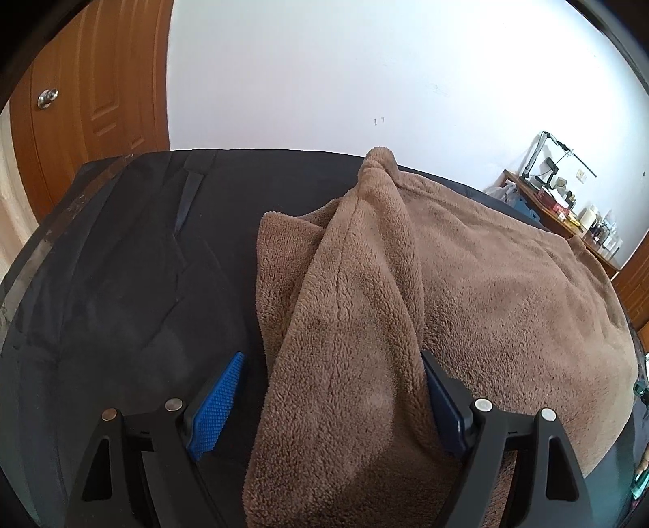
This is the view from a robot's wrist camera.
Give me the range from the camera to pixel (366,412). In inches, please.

~3 in

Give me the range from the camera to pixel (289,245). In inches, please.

~6 in

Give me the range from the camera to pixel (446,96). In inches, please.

~39 in

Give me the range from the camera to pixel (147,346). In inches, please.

~4 in

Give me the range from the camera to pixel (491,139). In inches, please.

~43 in

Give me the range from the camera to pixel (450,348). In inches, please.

~4 in

